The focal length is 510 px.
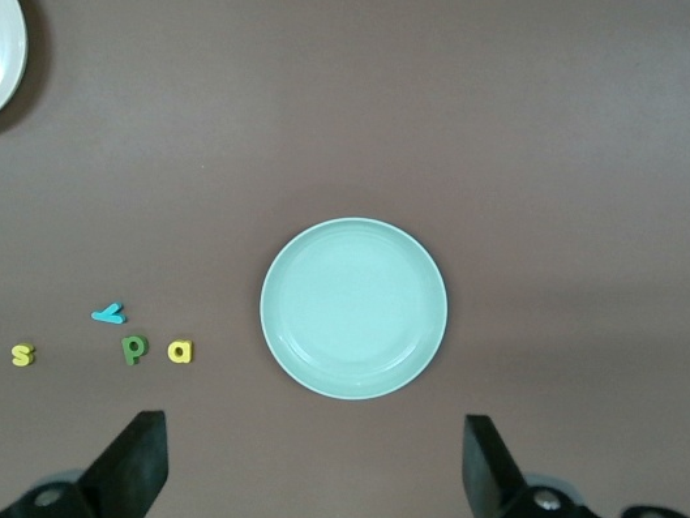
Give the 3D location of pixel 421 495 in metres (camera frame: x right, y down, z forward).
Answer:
(0.091, 0.277, 0.597)

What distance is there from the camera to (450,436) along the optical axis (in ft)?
1.917

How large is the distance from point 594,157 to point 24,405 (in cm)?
70.2

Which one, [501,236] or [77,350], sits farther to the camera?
[77,350]

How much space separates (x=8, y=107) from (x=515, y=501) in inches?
24.72

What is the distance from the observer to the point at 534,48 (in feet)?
1.686

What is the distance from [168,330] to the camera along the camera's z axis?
0.575 m

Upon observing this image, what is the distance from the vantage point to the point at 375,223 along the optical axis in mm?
530

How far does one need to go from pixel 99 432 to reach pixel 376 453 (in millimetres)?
324

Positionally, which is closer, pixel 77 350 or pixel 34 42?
pixel 34 42

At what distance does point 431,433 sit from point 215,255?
0.318m

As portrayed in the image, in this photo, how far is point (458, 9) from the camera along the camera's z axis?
1.674 feet

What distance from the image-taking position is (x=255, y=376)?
0.581m

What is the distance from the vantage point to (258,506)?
60.7 cm

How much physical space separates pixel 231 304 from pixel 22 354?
0.802 feet

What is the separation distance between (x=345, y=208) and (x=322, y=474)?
312 millimetres

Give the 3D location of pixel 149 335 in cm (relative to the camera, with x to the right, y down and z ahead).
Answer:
(-22.1, 8.7, 57.7)

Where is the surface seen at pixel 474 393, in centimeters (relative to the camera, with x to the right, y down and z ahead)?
(14.7, 15.2, 57.5)

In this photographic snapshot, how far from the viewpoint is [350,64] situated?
1.714ft

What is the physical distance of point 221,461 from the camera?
599 mm
